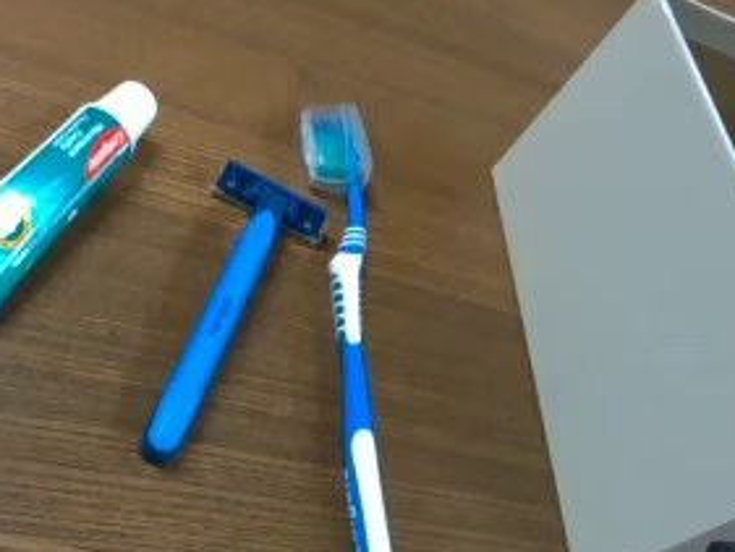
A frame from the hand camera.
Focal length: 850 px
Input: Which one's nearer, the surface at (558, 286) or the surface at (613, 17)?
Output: The surface at (558, 286)
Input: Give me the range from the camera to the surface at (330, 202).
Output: 0.321 metres
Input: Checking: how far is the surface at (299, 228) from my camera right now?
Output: 0.297 metres
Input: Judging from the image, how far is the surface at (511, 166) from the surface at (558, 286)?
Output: 0.072 metres
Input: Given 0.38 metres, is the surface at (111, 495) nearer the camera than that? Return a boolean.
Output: True
